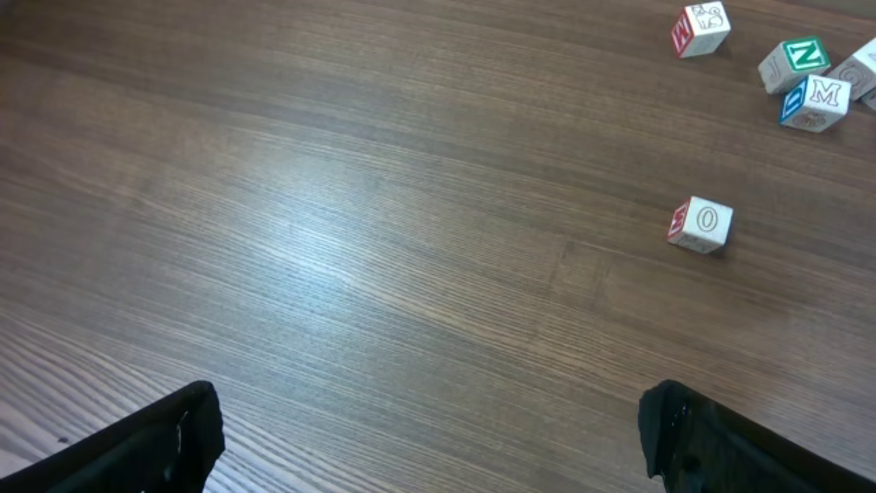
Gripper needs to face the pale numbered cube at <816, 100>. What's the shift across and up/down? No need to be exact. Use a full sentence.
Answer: Lining up the fingers on the pale numbered cube at <816, 100> means moving them 303 mm right and 23 mm up.
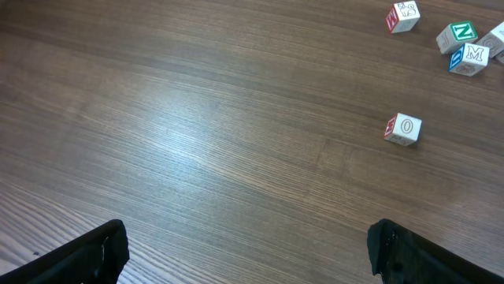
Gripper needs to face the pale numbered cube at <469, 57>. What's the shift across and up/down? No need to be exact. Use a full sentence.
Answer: Lining up the fingers on the pale numbered cube at <469, 57> means moving them 303 mm right and 23 mm up.
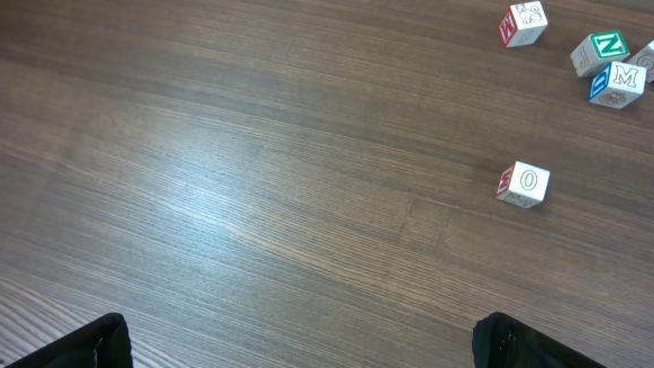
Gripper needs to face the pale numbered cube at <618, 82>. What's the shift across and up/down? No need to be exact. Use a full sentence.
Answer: Lining up the fingers on the pale numbered cube at <618, 82> means moving them 304 mm right and 23 mm up.
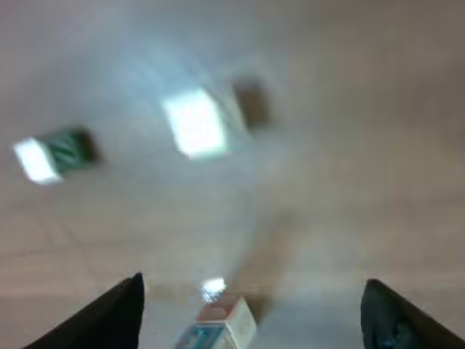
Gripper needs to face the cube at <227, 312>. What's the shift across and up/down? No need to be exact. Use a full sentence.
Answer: Lining up the fingers on the cube at <227, 312> means moving them 18 mm left and 118 mm down.
